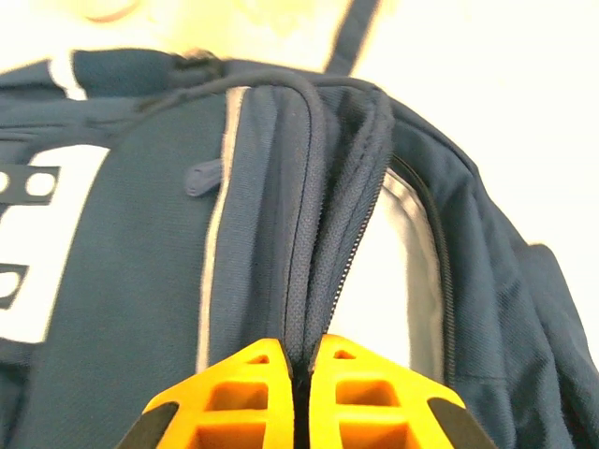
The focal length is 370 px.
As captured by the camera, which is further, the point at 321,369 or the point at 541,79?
the point at 541,79

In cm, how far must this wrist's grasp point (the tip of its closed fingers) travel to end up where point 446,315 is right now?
8.1

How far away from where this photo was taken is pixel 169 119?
19.6cm

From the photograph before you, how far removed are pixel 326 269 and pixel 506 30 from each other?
0.880 ft

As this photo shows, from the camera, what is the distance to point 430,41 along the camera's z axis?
270 millimetres

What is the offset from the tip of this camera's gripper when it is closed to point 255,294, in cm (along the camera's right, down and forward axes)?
(-1.5, -0.8, 3.7)

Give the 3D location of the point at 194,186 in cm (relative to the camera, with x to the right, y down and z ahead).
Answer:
(-4.8, -1.7, 17.2)

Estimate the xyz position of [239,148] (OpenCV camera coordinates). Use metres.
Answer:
(-0.023, -0.030, 0.149)

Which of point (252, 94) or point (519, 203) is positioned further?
point (519, 203)

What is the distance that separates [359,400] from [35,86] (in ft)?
0.999

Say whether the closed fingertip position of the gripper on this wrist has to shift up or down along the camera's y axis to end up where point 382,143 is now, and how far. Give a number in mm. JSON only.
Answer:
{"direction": "up", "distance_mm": 57}

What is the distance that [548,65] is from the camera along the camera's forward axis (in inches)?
9.67

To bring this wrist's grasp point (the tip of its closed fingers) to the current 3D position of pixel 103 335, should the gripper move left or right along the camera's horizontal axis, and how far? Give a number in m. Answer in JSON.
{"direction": "left", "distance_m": 0.086}

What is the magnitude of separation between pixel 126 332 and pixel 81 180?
0.338 feet

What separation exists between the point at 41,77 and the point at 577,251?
1.203 ft

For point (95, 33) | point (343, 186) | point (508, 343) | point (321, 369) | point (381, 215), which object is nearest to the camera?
point (321, 369)

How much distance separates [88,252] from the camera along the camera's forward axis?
0.177 metres

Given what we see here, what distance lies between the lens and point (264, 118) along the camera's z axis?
15.2 centimetres

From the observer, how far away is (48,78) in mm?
256

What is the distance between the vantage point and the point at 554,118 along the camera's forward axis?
0.234m

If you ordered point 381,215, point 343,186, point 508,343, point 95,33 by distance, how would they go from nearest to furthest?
1. point 343,186
2. point 508,343
3. point 381,215
4. point 95,33

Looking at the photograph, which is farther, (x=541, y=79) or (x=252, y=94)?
(x=541, y=79)

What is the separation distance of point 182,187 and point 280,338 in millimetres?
112

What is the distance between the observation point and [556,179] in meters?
0.222

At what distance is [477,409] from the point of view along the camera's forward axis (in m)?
0.131

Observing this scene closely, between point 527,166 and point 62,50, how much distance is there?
1.346ft

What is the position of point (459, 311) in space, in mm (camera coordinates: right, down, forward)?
(65, 36, 144)
